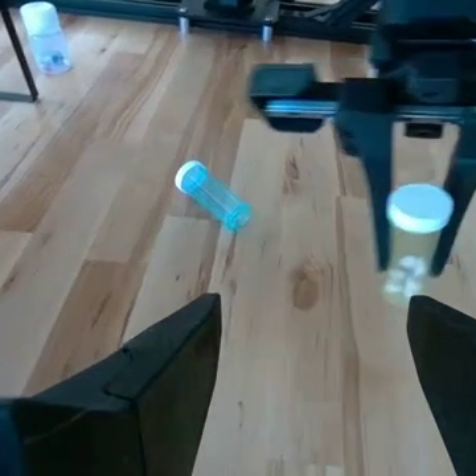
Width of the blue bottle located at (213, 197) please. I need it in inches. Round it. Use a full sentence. The blue bottle located at (213, 197) has a width of 1 inch.
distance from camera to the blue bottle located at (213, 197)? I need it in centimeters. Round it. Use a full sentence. The depth of the blue bottle located at (213, 197) is 33 centimeters.
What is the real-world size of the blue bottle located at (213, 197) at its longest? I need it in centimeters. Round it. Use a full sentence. The estimate for the length of the blue bottle located at (213, 197) is 7 centimeters.
